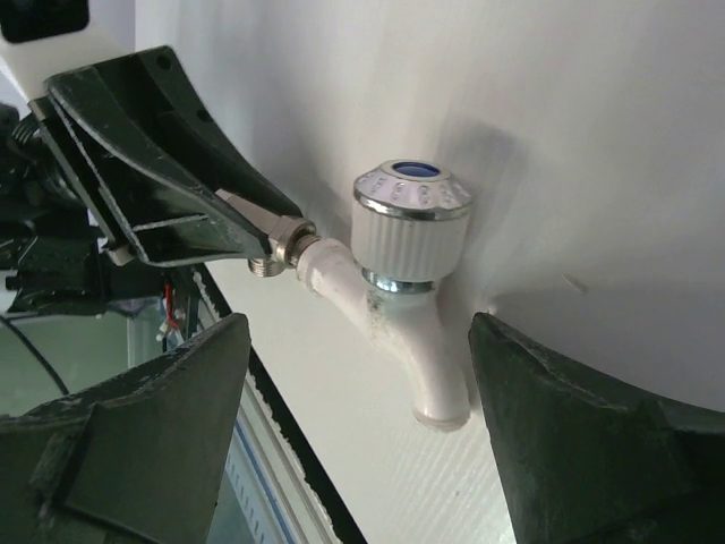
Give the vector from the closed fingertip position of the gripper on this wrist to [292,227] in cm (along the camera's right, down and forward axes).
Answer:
(-3.2, -3.8, 5.7)

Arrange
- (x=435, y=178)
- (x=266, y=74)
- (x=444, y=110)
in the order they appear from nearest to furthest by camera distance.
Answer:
1. (x=435, y=178)
2. (x=444, y=110)
3. (x=266, y=74)

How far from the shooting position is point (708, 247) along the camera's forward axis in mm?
98

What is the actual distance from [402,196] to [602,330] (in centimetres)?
6.6

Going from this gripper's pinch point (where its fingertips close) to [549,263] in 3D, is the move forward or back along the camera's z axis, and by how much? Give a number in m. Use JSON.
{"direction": "back", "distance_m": 0.020}

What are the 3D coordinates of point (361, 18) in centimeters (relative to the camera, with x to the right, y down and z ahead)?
(-0.2, -11.0, 19.0)

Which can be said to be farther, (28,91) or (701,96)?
(28,91)

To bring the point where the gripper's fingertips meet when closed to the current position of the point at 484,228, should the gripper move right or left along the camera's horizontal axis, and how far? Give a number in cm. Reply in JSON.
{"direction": "right", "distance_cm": 4.1}

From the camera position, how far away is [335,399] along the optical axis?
0.24m

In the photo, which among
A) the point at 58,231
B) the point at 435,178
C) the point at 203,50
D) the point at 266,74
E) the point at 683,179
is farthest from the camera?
the point at 203,50

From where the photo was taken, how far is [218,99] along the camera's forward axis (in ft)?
1.11

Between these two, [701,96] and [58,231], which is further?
[58,231]

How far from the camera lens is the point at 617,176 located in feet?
0.37

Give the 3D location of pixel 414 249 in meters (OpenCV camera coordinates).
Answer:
(0.014, -0.007, 0.132)

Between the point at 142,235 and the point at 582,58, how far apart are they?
214mm

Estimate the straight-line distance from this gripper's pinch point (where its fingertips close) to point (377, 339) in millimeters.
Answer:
16

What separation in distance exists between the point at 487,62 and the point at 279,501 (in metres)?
0.30

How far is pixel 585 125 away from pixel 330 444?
0.20 meters

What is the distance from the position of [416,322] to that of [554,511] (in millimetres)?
73

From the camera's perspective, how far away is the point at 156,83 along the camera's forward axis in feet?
0.74

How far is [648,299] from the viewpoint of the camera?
4.29 inches

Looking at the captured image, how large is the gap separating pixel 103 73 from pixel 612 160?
23.2cm

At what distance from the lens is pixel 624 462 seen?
64 mm

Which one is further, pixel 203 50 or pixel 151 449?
pixel 203 50

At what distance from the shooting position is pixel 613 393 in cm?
8.2

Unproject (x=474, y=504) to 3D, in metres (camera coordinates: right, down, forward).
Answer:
(0.040, 0.086, 0.163)

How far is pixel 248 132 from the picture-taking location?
29.9 centimetres
